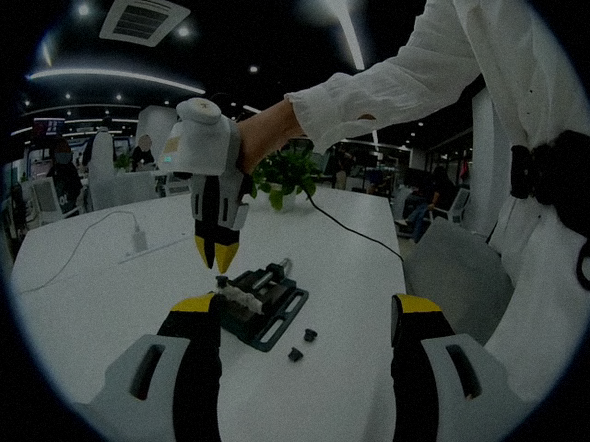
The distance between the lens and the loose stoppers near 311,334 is 229 mm.
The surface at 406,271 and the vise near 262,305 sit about 378 mm from each other.
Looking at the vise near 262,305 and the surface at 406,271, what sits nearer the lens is the vise near 262,305.
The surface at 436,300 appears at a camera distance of 266 mm.
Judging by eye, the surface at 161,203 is 853 mm from the camera.
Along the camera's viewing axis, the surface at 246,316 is 212 mm out.
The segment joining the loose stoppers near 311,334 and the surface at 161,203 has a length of 1011 mm.
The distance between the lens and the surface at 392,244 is 624 mm.
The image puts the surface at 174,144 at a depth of 138 mm.
